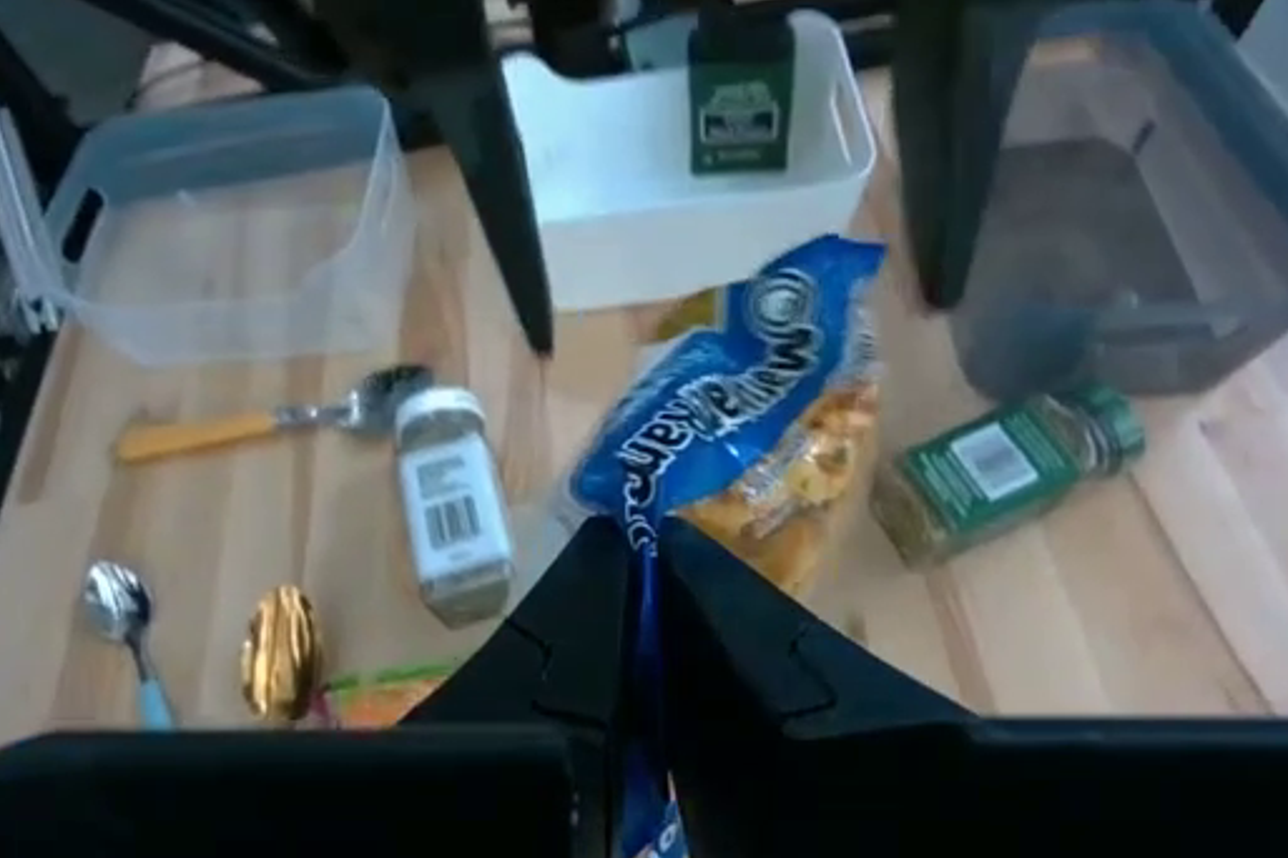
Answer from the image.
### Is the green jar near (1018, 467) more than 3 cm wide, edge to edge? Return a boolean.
true

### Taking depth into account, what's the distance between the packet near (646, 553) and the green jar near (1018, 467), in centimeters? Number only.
30.0

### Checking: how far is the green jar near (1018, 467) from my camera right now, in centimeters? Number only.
33.9

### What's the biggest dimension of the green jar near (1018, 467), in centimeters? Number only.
11.6

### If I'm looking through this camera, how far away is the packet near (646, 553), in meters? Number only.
0.097

